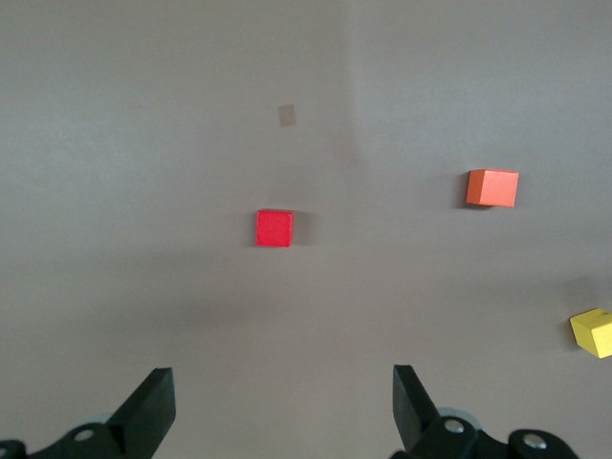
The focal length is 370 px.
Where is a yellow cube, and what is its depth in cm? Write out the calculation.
Pixel: (592, 332)
Edge pixels: (590, 310), (590, 353)
Span in the image = 353 - 310 = 43 px
Physical span: about 6.6 cm
Distance = focal length * physical span / span in the image = 370 * 6.6 / 43 = 56.8 cm
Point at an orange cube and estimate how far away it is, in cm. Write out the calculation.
Pixel: (491, 188)
Edge pixels: (490, 206), (493, 169)
Span in the image = sqrt((493 - 490)^2 + (206 - 169)^2) = 37 px
Physical span: about 5.0 cm
Distance = focal length * physical span / span in the image = 370 * 5.0 / 37 = 50.0 cm
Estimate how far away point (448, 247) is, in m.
0.57
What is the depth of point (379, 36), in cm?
52.9
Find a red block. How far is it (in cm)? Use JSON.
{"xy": [274, 229], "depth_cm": 51.6}
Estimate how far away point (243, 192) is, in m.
0.56
